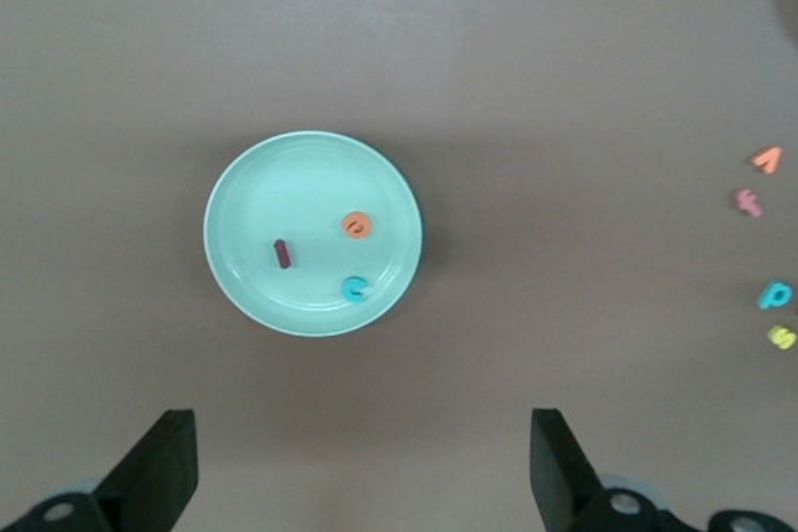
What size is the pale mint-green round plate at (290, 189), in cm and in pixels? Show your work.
Physical size ~ 19.8 cm
Edges: (205, 224), (421, 243)
Size in pixels = sqrt((421 - 205)**2 + (243 - 224)**2) = 217 px
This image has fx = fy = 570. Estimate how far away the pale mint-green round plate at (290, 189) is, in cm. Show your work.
Distance from the camera = focal length * physical size / size in pixels = 570 * 19.8 / 217 = 52.0 cm
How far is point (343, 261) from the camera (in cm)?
54.9
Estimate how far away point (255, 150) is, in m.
0.495
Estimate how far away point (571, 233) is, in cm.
56.3
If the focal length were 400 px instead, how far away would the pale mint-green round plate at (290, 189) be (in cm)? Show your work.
Distance from the camera = focal length * physical size / size in pixels = 400 * 19.8 / 217 = 36.5 cm
